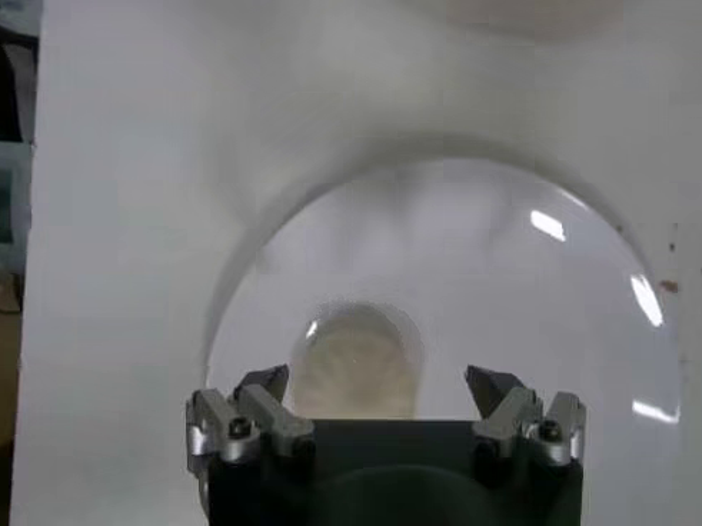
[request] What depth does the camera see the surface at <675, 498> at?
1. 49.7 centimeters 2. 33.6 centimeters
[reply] 2
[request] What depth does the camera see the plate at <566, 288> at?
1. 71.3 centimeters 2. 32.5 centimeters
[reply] 2
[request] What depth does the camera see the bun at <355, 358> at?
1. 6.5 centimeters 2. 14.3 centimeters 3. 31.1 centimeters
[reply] 3
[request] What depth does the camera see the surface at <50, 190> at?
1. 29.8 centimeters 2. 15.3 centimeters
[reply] 1
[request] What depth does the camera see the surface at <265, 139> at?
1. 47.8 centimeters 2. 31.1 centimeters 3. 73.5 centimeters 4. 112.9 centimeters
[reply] 2
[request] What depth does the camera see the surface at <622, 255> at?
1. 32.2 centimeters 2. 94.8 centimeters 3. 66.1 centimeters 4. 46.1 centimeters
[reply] 1
